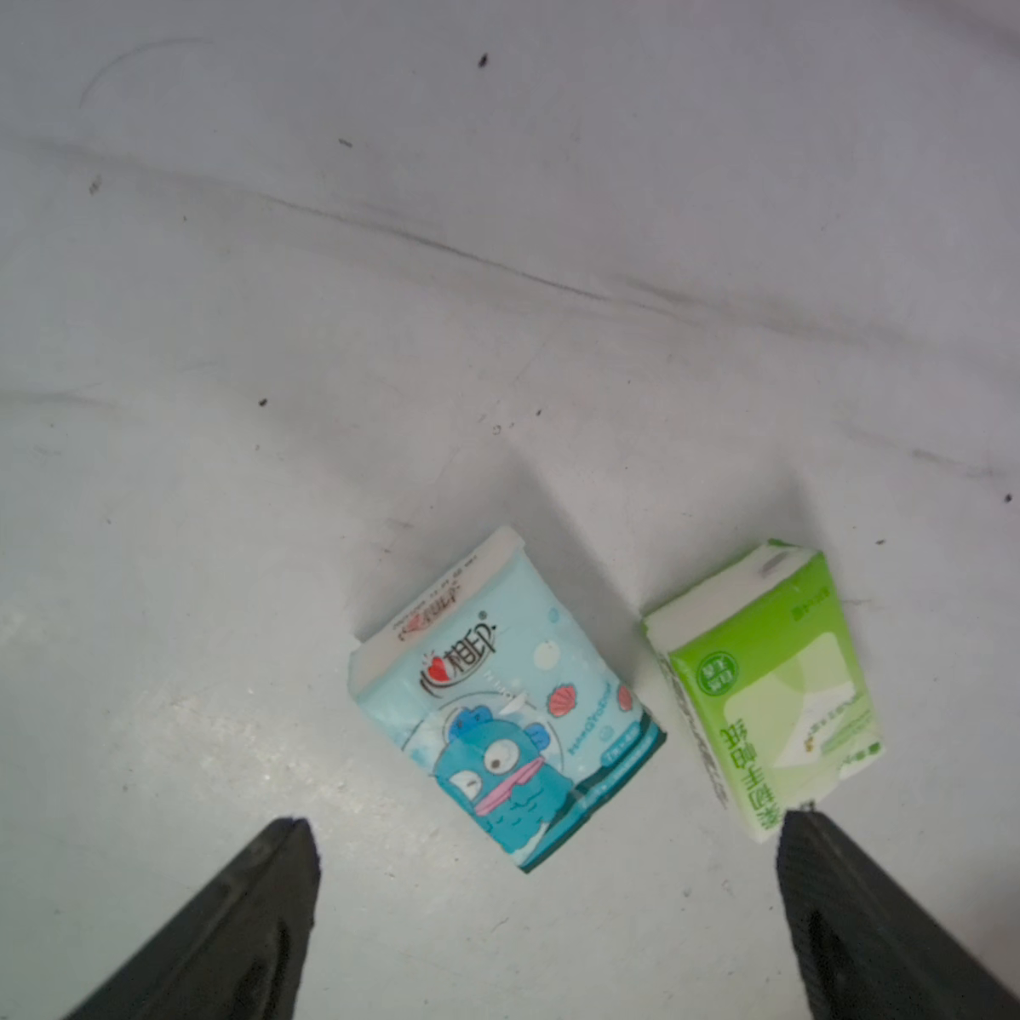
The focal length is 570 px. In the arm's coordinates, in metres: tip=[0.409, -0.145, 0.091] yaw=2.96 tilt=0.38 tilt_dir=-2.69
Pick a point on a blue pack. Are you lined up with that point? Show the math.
Blue pack: pixel (483, 683)
Spot straight below the gripper: (464, 690)
Error right in the image: about 0.005 m
Error up in the image: about 0.001 m
Image right, in the arm's axes = (cos(yaw), sin(yaw)) = (cos(2.96), sin(2.96)) = (-0.984, 0.181)
Image up, in the arm's axes = (-sin(yaw), cos(yaw)) = (-0.181, -0.984)
Move = error right * image right + error up * image up = 0.005 * (-0.984, 0.181) + 0.001 * (-0.181, -0.984) = (-0.005, 0.000) m
Goal = tip + move = (0.409, -0.145) + (-0.005, 0.000) = (0.404, -0.145) m
Length of the move = sqrt((-0.005)^2 + 0.000^2) = 0.005 m
Lined up (within 0.02 m)? 0.005 < 0.02, so yes
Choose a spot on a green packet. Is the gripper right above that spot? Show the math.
Green packet: pixel (750, 640)
Spot straight below the gripper: (464, 690)
Error right in the image: about 0.080 m
Error up in the image: about 0.000 m
Image right, in the arm's axes = (cos(yaw), sin(yaw)) = (cos(2.96), sin(2.96)) = (-0.984, 0.181)
Image up, in the arm's axes = (-sin(yaw), cos(yaw)) = (-0.181, -0.984)
Move = error right * image right + error up * image up = 0.080 * (-0.984, 0.181) + 0.000 * (-0.181, -0.984) = (-0.079, 0.014) m
Goal = tip + move = (0.409, -0.145) + (-0.079, 0.014) = (0.330, -0.131) m
Length of the move = sqrt((-0.079)^2 + 0.014^2) = 0.080 m
Lined up (within 0.02 m)? 0.080 >= 0.02, so no
